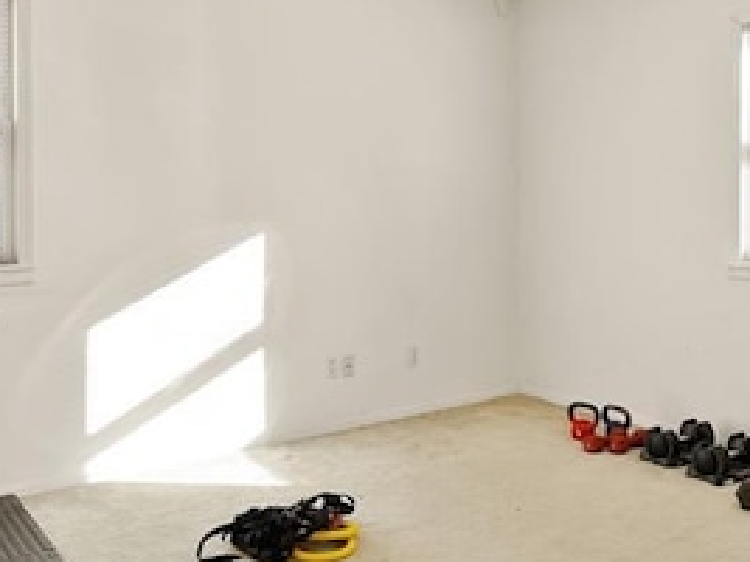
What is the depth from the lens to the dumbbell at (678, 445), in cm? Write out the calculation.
Opposite edges: (639, 452), (716, 435)
True span across the view ≈ 36.5 cm
Apparent span = √((716 - 639)² + (452 - 435)²) = 79 px
Focal length ≈ 860 px
Distance from the camera = focal length · true span / apparent span = 860 · 36.5 / 79 = 397.3 cm
